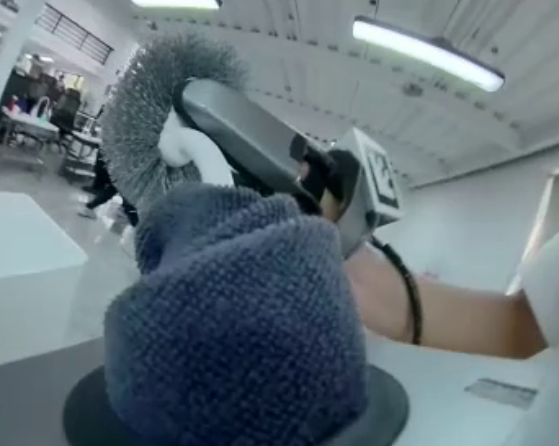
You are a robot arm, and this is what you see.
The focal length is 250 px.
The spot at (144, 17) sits 251 cm from the camera.
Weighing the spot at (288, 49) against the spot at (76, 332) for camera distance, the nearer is the spot at (76, 332).
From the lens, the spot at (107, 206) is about 279 cm away.
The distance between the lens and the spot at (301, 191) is 15 cm.
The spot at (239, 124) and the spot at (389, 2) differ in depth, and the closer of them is the spot at (239, 124).
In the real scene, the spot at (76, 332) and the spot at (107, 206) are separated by 224 cm, point to point.
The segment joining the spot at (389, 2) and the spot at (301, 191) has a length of 225 cm.
